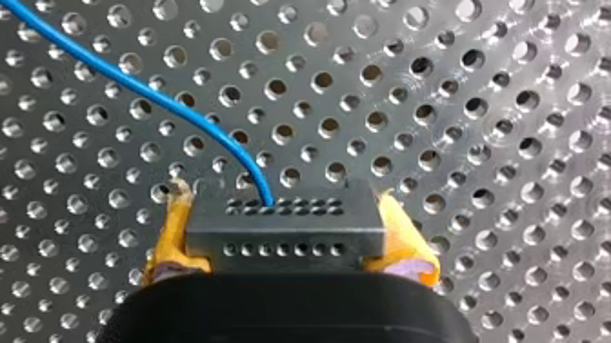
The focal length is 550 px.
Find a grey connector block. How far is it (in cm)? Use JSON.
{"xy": [311, 235], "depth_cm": 11.7}
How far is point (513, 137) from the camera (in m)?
0.228
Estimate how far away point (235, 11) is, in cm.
22.4
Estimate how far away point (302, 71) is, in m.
0.228
